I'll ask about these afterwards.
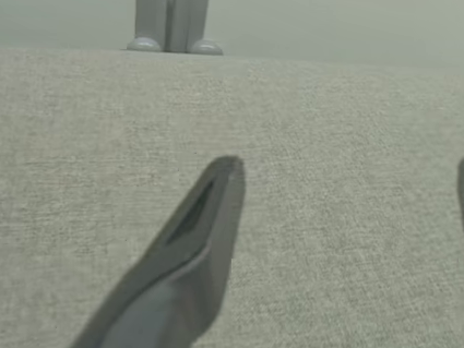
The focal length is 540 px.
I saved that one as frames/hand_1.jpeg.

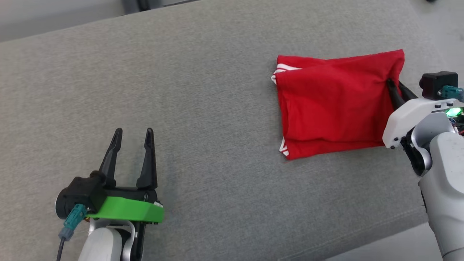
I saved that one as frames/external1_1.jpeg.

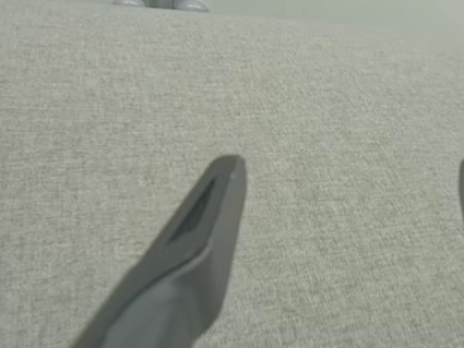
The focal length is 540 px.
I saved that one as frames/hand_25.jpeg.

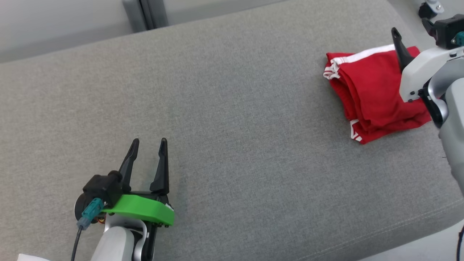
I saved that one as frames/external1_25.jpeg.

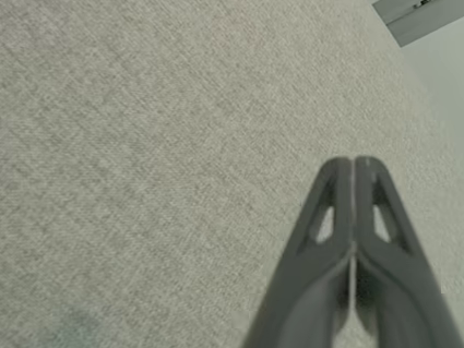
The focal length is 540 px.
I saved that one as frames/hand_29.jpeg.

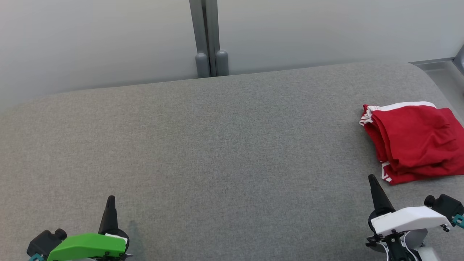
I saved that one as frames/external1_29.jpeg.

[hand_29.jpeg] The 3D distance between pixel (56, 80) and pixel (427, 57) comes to 0.653 m.
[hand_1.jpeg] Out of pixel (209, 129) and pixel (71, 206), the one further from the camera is pixel (209, 129).
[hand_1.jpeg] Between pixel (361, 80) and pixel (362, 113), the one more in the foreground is pixel (362, 113).
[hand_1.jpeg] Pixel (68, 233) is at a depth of 0.201 m.
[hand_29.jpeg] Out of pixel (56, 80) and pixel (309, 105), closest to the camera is pixel (56, 80).
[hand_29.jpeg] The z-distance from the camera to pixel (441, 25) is 0.678 m.
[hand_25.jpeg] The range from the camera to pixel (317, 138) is 0.238 m.
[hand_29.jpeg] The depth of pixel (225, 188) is 0.205 m.
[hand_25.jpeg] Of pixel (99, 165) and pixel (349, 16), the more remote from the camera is pixel (349, 16).
